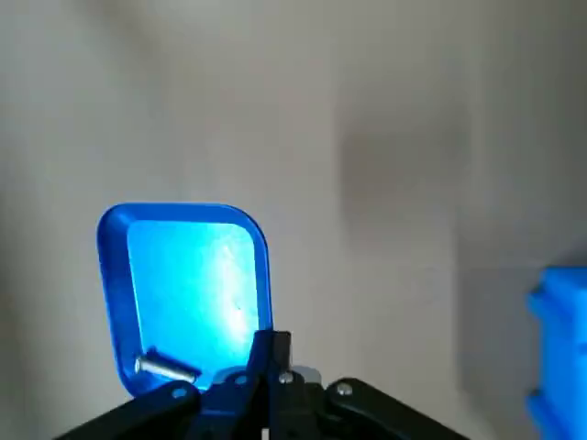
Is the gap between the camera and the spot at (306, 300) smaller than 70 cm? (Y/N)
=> Y.
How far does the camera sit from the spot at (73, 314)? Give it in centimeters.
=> About 40 cm.
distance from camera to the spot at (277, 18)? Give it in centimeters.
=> 29 cm from the camera.
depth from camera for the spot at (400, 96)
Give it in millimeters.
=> Its depth is about 275 mm.
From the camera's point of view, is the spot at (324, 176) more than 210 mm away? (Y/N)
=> Y.
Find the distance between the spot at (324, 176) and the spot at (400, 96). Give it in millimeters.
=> Around 86 mm.
